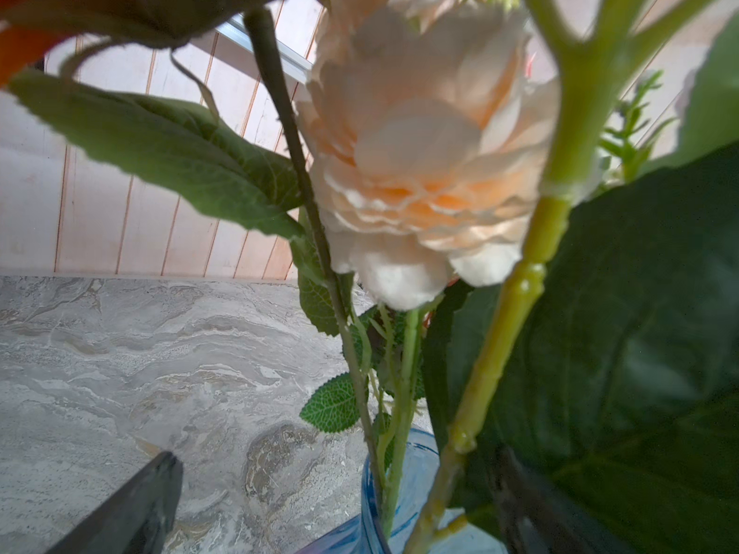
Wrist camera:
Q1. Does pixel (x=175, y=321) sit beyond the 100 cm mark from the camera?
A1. nope

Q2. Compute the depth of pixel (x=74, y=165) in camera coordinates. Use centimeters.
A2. 38.0 cm

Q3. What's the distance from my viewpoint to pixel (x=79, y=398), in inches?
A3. 11.8 in

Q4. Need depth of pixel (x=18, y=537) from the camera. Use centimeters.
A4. 20.8 cm

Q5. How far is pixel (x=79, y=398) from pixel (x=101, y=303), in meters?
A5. 0.150 m

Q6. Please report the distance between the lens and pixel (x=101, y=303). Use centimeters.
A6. 40.2 cm

